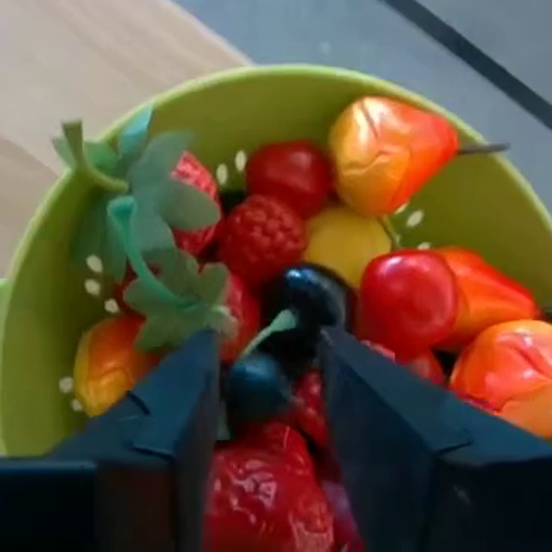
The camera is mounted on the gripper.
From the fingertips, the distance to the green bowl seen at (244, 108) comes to 6.6 centimeters.
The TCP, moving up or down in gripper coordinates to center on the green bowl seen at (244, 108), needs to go 4.8 centimeters up.
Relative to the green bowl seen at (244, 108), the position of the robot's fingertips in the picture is lower.
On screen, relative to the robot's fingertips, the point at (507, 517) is lower.
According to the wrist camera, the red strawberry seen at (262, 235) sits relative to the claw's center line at 1.8 centimeters up.
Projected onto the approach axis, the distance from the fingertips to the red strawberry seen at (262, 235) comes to 2.9 centimeters.
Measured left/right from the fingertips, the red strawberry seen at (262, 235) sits 0.3 centimeters to the left.
